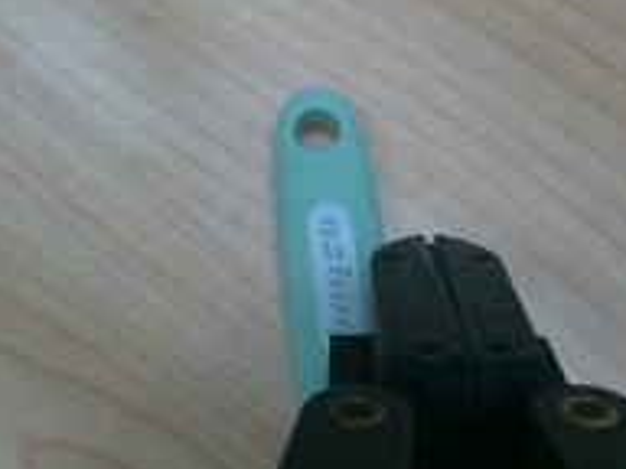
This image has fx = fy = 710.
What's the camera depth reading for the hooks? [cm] not in this picture
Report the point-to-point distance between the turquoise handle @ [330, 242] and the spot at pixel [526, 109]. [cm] 4.5 centimeters
